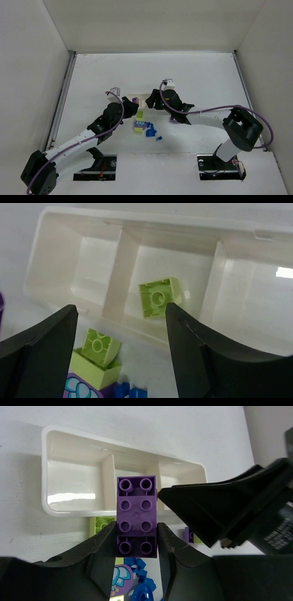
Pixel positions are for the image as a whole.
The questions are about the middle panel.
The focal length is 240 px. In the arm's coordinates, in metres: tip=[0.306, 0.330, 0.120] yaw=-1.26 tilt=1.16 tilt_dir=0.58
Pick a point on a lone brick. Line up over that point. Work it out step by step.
Lone brick: at (160, 296)
Going straight down, the gripper lands at: (161, 313)
Gap right in the picture: about -0.001 m
Gap up in the picture: about 0.015 m
Picture right, in the arm's axes = (cos(yaw), sin(yaw)) = (cos(-1.26), sin(-1.26)) = (0.306, -0.952)
Picture up, in the arm's axes = (-sin(yaw), cos(yaw)) = (0.952, 0.306)
Move = gap right * picture right + gap up * picture up = -0.001 * (0.306, -0.952) + 0.015 * (0.952, 0.306) = (0.014, 0.006) m
Target = tip + move = (0.306, 0.330) + (0.014, 0.006) = (0.320, 0.336) m
Distance to move = sqrt(0.014^2 + 0.006^2) = 0.015 m
Lined up to begin with (within 0.02 m)? 0.015 < 0.02, so yes
